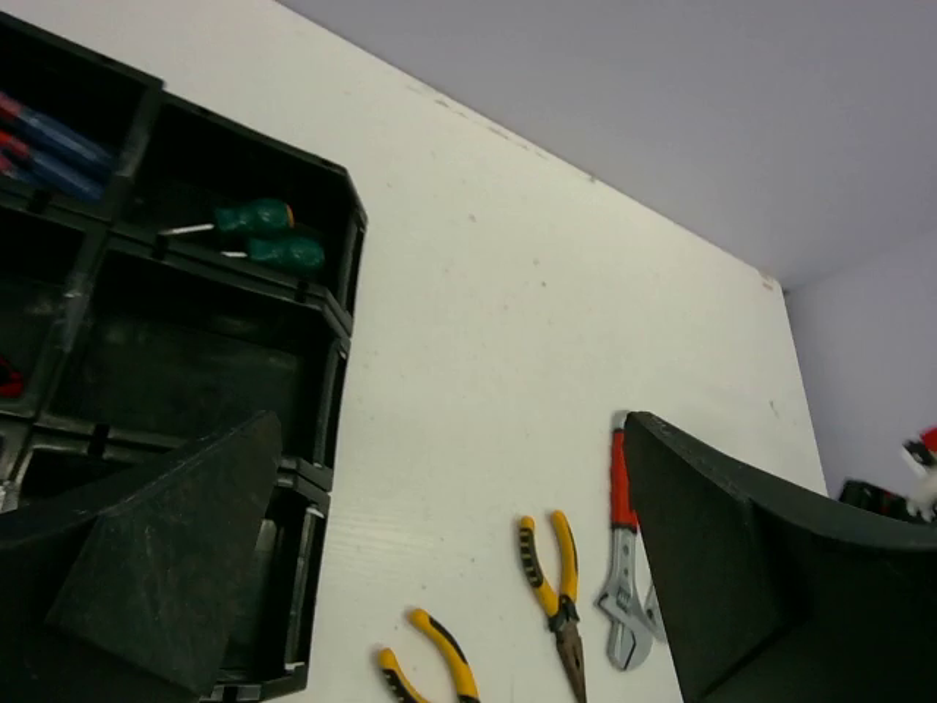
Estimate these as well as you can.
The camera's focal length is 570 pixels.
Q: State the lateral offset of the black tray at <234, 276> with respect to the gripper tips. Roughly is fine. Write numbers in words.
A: Six inches left.
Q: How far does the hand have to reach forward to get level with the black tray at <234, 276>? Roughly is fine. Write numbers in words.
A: Seven inches.
